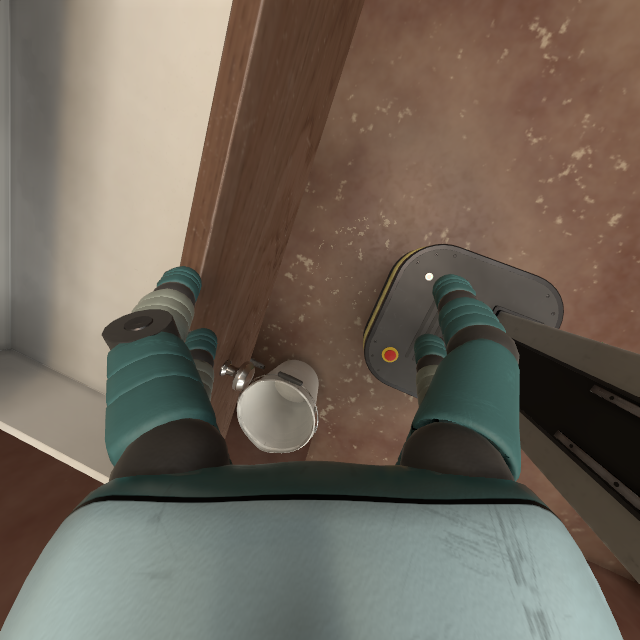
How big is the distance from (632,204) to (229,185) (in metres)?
1.180

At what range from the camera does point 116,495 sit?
31 mm

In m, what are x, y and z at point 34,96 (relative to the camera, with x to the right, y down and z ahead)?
(-0.348, -0.272, 0.282)

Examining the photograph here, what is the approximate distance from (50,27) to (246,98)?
352 millimetres

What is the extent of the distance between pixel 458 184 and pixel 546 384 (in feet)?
2.228

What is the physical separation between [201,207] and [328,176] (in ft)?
2.710

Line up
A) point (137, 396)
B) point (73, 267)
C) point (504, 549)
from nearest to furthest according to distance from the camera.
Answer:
point (504, 549), point (137, 396), point (73, 267)

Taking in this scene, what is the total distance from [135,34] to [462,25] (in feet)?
3.108

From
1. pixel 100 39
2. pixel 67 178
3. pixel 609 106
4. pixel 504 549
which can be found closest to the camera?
pixel 504 549

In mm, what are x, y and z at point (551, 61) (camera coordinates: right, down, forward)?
(668, -746, 669)

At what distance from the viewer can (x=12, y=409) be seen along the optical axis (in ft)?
0.984

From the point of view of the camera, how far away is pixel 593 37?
644 mm

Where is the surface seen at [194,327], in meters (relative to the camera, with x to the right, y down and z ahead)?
(-0.096, 0.006, 0.177)

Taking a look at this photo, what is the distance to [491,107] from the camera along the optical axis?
715 mm

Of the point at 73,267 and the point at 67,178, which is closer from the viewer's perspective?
the point at 67,178

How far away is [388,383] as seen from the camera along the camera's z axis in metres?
0.707

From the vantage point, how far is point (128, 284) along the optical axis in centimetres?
31.6

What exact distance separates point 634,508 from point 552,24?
1154 mm

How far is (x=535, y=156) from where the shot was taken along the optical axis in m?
0.721

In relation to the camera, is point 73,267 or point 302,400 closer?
point 73,267

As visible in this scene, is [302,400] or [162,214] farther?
[302,400]

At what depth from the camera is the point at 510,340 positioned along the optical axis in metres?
0.069

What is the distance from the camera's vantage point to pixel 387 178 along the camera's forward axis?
806 mm
